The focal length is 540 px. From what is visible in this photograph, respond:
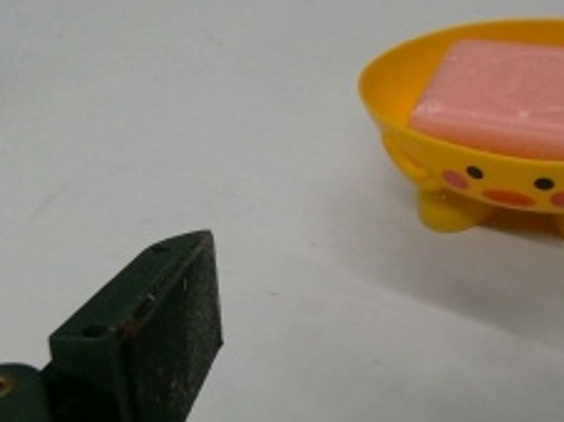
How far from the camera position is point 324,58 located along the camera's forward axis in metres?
0.322

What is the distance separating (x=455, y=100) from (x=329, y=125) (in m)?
0.112

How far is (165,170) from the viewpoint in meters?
0.297

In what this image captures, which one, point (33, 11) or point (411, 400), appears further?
point (33, 11)

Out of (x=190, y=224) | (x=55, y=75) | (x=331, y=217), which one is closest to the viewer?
(x=331, y=217)

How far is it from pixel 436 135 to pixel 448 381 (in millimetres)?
81

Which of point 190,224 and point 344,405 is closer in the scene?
point 344,405

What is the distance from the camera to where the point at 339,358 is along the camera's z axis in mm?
189

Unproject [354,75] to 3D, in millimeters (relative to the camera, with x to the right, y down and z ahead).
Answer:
(41, -75, 302)

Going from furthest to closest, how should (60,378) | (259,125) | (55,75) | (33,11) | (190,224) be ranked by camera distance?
(33,11)
(55,75)
(259,125)
(190,224)
(60,378)

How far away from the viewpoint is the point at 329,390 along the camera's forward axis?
0.597 ft

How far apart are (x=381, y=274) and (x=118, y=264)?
12.4 cm

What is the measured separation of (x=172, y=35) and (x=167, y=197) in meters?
0.163

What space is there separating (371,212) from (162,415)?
6.42 inches

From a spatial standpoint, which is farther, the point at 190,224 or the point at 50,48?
the point at 50,48

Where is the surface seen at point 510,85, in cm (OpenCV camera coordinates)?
(7.5, -4.2, 17.1)

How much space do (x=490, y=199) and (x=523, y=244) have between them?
3.8cm

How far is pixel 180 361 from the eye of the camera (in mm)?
87

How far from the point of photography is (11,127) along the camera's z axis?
37.9 cm

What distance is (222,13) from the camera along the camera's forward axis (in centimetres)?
39.8

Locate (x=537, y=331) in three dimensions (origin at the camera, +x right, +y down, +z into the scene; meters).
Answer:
(0.086, 0.041, 0.170)

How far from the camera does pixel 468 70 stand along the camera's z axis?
18.2 cm

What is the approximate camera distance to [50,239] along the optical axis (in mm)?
288
